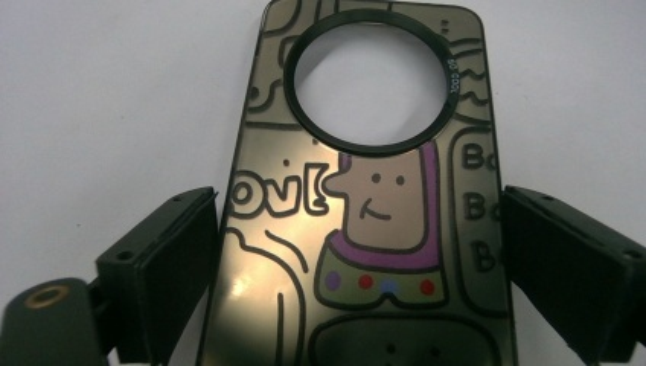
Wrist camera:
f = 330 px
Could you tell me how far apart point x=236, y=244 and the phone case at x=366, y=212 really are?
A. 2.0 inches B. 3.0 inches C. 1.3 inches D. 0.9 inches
C. 1.3 inches
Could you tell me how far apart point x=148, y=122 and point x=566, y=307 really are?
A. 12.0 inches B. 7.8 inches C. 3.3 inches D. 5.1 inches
D. 5.1 inches
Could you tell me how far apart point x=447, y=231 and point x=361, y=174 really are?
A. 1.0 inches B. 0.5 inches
A. 1.0 inches
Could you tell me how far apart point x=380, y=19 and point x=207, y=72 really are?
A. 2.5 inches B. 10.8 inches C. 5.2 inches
A. 2.5 inches
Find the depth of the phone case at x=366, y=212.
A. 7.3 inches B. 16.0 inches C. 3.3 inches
C. 3.3 inches
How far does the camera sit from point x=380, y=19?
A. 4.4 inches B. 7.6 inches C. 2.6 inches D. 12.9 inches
A. 4.4 inches
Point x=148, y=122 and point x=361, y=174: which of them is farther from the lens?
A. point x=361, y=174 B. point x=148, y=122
B. point x=148, y=122
